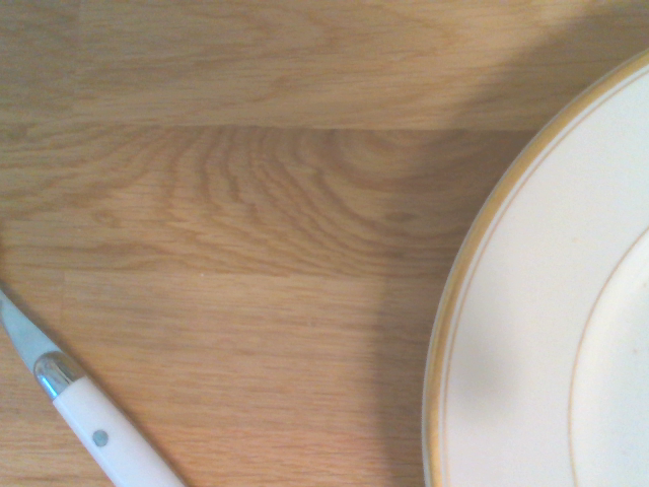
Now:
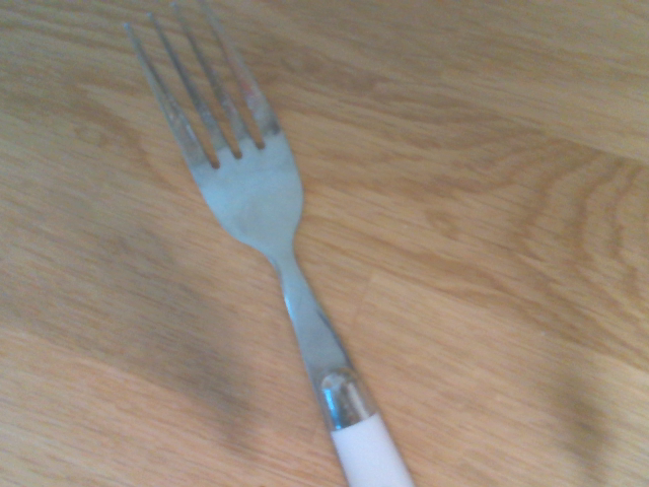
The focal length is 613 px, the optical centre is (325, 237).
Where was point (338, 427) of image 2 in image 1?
[54, 397]
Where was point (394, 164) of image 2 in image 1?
[57, 186]
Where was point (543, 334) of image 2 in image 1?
[203, 275]
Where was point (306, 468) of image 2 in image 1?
[58, 439]
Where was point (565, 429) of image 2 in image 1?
[239, 340]
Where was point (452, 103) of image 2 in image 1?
[87, 126]
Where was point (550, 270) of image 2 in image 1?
[194, 226]
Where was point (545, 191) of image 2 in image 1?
[173, 169]
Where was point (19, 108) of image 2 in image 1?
out of view
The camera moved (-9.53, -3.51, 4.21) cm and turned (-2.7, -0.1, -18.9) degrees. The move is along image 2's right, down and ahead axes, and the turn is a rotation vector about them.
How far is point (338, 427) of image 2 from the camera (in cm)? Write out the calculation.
In image 1: (54, 397)
Lens distortion: small
With the camera's turn undone = (54, 397) rotated by (2.7, 0.1, 18.9) degrees = (25, 272)
Parallax in x = 25 - 338 = -313 px
Pixels from centre = 25 - 325 = -300 px
Depth = (focal length · move right - pixels from centre · move ahead) / parallax = (613 · (-9.53) - (-300) · 4.21) / (-313) = (-5841.89 - (-1263)) / (-313) = -4578.89 / (-313) = 14.6 cm
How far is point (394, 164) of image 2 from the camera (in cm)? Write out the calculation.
In image 1: (57, 186)
Lens distortion: small
With the camera's turn undone = (57, 186) rotated by (2.7, 0.1, 18.9) degrees = (92, 73)
Parallax in x = 92 - 394 = -302 px
Pixels from centre = 92 - 325 = -233 px
Depth = (focal length · move right - pixels from centre · move ahead) / parallax = (613 · (-9.53) - (-233) · 4.21) / (-302) = (-5841.89 - (-980.93)) / (-302) = -4860.96 / (-302) = 16.1 cm
